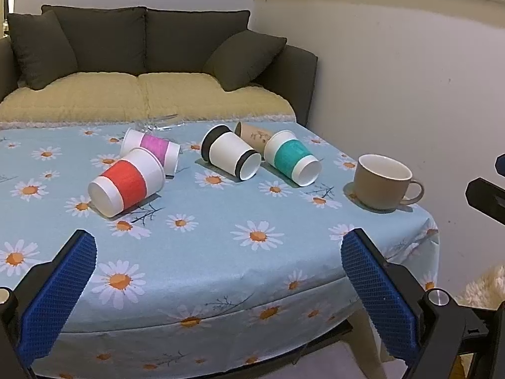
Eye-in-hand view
Which side of the teal-banded cup at (287,154) needs a block so the beige mug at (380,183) can't slide sideways into it, right or left, from the camera's view?
Answer:
right
If the black-rimmed white cup at (223,147) stays put and the beige mug is nudged sideways toward it, is the beige mug nudged right or left?
Answer:
left
